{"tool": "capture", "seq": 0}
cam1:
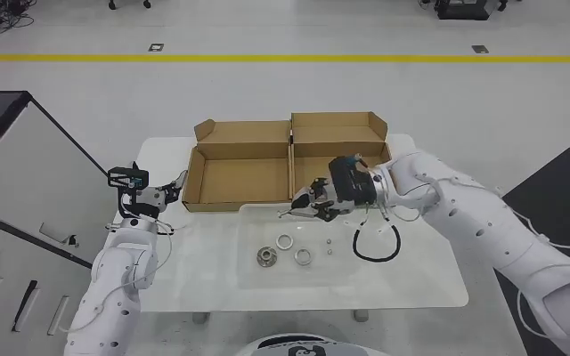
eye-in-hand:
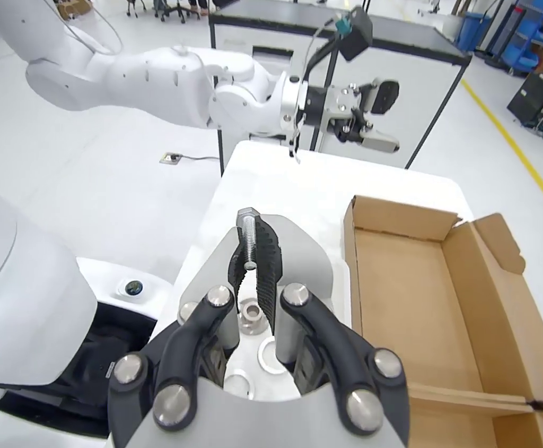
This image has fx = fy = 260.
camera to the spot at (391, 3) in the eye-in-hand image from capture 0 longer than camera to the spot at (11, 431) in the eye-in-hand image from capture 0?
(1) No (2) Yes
2
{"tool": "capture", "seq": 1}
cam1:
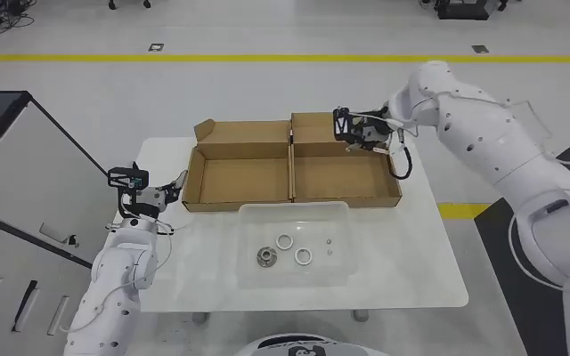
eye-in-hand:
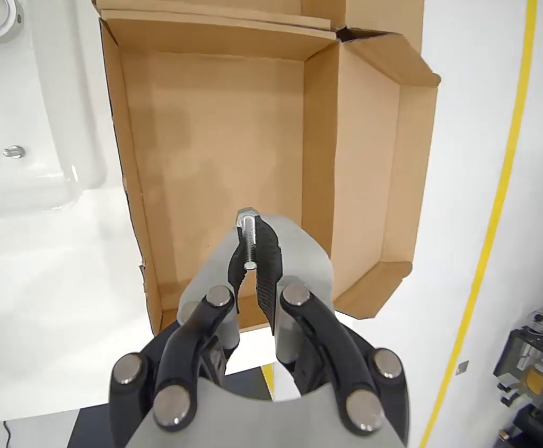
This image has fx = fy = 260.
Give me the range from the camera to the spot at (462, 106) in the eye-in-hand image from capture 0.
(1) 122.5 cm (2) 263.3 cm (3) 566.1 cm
2
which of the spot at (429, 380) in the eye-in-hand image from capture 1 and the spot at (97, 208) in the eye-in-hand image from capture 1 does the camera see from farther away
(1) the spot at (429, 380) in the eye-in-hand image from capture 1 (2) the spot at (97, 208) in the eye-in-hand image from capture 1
1
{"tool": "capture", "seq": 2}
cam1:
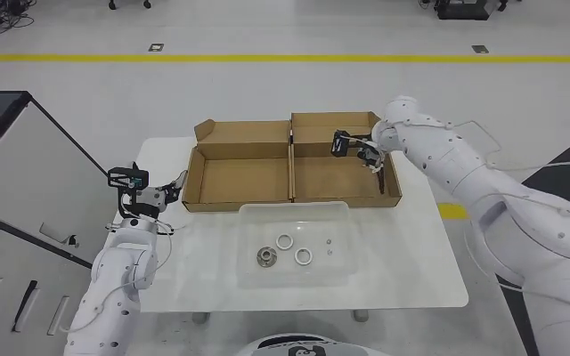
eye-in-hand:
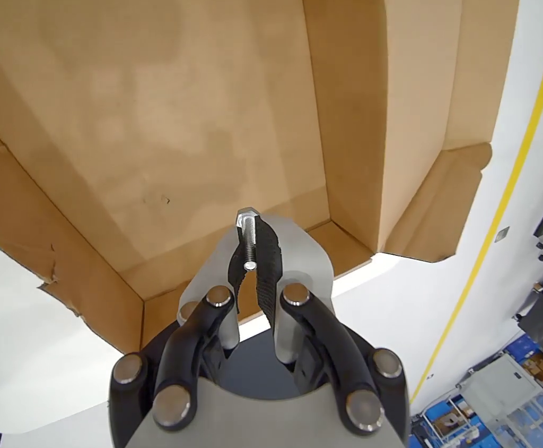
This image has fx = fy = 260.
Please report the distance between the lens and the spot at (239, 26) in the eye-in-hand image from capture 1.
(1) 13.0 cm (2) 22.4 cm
2
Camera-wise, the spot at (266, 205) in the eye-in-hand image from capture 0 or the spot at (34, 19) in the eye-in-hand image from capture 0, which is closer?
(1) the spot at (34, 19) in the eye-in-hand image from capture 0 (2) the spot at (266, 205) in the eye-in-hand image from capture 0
1
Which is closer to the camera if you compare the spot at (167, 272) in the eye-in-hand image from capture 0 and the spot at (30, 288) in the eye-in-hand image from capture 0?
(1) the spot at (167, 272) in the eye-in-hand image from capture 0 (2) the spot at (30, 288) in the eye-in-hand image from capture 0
2
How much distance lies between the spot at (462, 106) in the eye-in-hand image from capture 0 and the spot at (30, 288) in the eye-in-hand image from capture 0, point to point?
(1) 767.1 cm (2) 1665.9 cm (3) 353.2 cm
3
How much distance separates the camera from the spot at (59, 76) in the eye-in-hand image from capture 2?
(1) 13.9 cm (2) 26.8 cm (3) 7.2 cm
1
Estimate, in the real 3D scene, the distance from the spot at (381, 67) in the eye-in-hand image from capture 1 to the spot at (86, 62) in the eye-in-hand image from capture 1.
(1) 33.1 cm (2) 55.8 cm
1
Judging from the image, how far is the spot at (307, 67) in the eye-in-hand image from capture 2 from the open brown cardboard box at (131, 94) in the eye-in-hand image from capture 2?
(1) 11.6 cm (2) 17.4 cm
1
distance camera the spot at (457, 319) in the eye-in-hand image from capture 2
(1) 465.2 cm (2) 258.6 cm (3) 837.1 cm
2
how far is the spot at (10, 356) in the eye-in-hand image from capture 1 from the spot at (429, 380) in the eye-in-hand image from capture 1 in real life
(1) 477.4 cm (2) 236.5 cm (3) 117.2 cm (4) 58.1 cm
2
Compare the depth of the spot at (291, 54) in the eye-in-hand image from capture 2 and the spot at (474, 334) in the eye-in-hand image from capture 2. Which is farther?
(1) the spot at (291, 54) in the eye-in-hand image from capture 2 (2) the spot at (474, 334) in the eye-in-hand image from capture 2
2
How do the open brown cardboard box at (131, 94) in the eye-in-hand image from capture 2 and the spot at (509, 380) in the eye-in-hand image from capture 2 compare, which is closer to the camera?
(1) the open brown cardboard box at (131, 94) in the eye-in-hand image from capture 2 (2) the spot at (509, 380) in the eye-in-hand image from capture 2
1
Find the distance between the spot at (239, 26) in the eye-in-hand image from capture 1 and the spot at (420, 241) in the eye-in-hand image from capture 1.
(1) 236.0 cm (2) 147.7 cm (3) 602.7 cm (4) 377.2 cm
2
